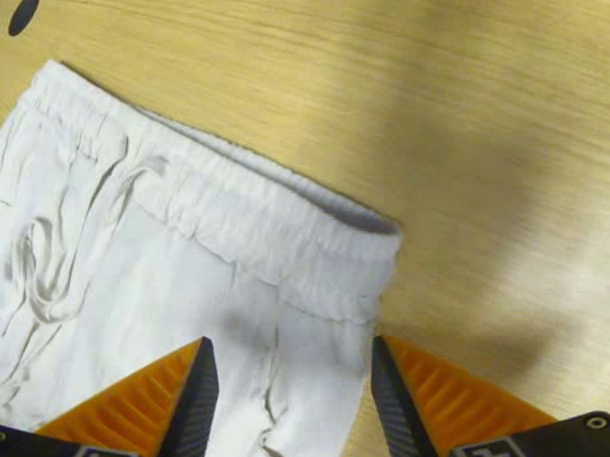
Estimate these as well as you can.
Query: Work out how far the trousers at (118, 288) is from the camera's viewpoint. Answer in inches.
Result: 8.3 in
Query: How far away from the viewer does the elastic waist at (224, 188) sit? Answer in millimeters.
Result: 193 mm
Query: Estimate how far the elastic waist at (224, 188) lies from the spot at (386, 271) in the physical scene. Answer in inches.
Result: 3.3 in
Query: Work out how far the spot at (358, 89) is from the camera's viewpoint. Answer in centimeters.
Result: 17.7 cm
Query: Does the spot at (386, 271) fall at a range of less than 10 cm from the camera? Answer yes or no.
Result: no
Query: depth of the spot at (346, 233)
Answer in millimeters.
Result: 171 mm
